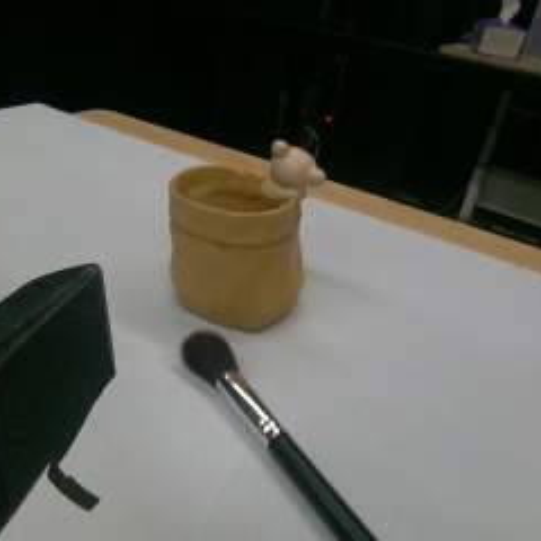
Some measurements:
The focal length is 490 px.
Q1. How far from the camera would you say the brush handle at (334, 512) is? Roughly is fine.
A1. 19 cm.

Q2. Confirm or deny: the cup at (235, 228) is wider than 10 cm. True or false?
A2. False.

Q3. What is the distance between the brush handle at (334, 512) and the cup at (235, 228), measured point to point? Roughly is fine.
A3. 14 cm.

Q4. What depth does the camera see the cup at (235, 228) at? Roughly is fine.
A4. 26 cm.

